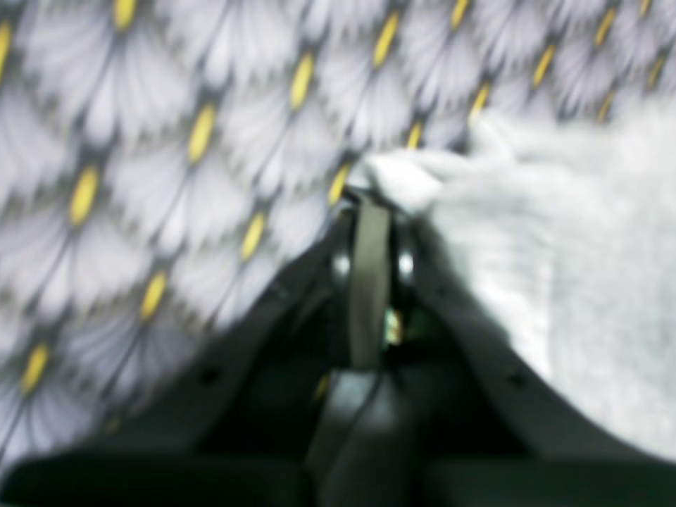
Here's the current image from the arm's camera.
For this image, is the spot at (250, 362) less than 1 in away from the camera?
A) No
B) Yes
A

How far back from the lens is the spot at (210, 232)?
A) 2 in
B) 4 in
B

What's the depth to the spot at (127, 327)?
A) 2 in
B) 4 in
B

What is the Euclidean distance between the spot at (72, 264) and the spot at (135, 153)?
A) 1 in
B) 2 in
A

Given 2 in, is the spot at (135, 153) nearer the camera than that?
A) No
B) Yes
A

